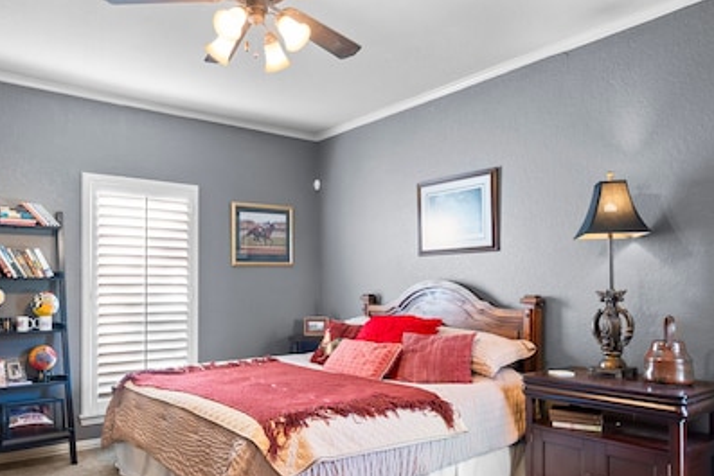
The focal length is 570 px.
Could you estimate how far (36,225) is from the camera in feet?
12.7

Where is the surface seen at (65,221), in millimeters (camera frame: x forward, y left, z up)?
(4254, 2263, 125)

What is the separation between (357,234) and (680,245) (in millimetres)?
2766

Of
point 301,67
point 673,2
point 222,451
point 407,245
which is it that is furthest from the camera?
point 407,245

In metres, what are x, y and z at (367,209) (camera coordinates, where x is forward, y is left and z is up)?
(5.37, -0.08, 0.25)

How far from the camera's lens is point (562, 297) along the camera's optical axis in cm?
386

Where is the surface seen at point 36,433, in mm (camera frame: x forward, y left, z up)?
(3773, 2298, -1403)

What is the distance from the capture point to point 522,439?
3.49 meters

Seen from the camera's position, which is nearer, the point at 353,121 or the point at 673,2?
the point at 673,2

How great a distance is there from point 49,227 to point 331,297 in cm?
271

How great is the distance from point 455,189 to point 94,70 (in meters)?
2.82

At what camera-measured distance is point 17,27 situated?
3.36 metres

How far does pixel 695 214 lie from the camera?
329 cm

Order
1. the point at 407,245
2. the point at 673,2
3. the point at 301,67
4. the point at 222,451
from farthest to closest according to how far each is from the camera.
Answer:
1. the point at 407,245
2. the point at 301,67
3. the point at 673,2
4. the point at 222,451

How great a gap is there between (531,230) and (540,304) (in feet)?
1.69

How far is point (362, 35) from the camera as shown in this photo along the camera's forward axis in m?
3.71

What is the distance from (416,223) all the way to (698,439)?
8.31ft

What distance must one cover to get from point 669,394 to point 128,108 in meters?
4.26

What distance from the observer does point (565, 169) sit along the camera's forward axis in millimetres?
3931

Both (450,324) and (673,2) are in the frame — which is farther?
(450,324)

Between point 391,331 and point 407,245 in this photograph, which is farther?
point 407,245

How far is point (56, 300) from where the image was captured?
13.0 feet

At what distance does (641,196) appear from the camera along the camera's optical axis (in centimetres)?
353
